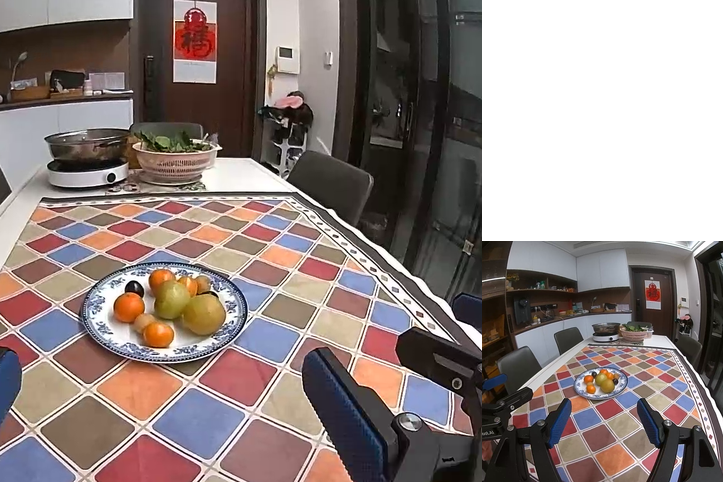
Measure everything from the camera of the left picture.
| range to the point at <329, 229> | 31.4 inches. |
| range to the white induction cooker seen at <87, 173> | 33.5 inches. |
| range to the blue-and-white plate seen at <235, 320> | 17.1 inches. |
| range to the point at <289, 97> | 94.2 inches. |
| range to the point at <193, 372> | 14.1 inches. |
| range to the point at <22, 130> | 67.5 inches. |
